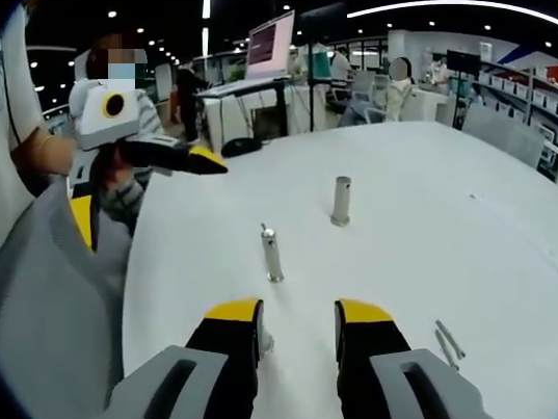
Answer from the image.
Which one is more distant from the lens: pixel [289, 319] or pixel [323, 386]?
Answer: Out of pixel [289, 319] and pixel [323, 386], the one further from the camera is pixel [289, 319].
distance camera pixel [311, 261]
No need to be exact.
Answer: The estimated depth of pixel [311, 261] from the camera is 243 mm.
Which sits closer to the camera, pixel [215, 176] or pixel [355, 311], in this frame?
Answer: Of pixel [215, 176] and pixel [355, 311], the shallower in depth is pixel [355, 311].
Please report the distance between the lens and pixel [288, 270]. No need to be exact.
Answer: The z-distance from the camera to pixel [288, 270] is 236 mm.
